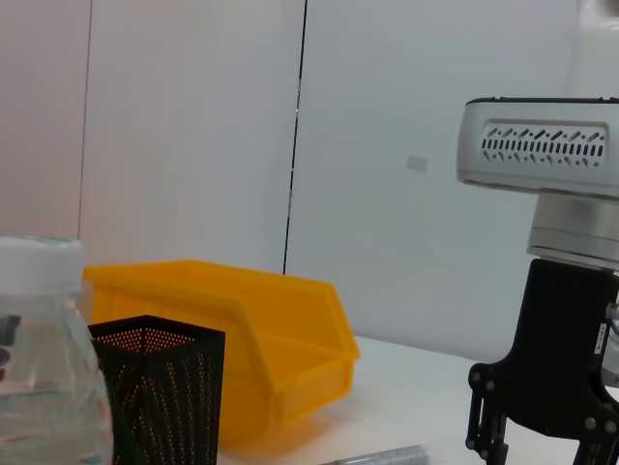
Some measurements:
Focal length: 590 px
Compute the depth of point (236,247) in camera coordinates. Answer in millimetres.
Answer: 812 millimeters
Is point (17,198) less than 400 millimeters away from where the picture was taken? Yes or no?
Answer: no
Who's closer to the camera, the bottle at (39,367) or point (45,171)?
Answer: the bottle at (39,367)
How much distance lies between the bottle at (39,367) and point (232,127), point to point (millimetres)?
Answer: 608 millimeters
Quick one: depth of point (232,127) (millimetres)?
Answer: 776 millimeters
In three-dimensional space, how far apart are point (17,198) and point (236,247) (millimetres)?
Answer: 336 millimeters
distance camera point (429,419)
Answer in millimetres.
Answer: 552 millimeters
From this vantage point, how far off is point (57,364) (millimetres)?
Answer: 201 millimeters
